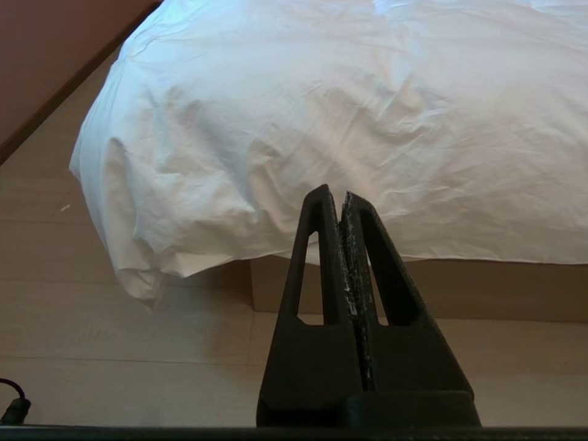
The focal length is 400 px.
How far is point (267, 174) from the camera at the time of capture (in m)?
0.51

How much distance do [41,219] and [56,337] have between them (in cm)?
39.7

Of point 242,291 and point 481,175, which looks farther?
point 242,291

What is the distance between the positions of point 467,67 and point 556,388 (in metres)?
0.70

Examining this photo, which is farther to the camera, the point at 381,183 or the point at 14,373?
the point at 14,373

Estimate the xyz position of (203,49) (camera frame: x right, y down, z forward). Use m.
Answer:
(-0.122, -0.229, 0.538)

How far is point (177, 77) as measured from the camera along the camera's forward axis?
51.8 centimetres

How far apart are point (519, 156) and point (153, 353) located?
0.76 metres

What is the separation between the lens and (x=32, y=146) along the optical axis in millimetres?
1349

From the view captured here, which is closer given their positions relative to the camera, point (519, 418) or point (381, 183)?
point (381, 183)

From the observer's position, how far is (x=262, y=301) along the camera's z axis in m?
0.88

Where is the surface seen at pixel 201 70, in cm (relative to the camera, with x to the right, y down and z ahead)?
(-11.8, -19.2, 51.5)

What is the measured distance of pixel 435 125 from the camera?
48.9cm

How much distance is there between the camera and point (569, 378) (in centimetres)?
81.7

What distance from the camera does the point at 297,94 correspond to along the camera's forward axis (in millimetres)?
490

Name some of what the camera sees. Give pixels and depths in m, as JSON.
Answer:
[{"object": "bed", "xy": [469, 291], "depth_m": 0.839}]

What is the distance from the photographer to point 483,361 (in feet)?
2.75

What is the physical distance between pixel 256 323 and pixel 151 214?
1.464 ft
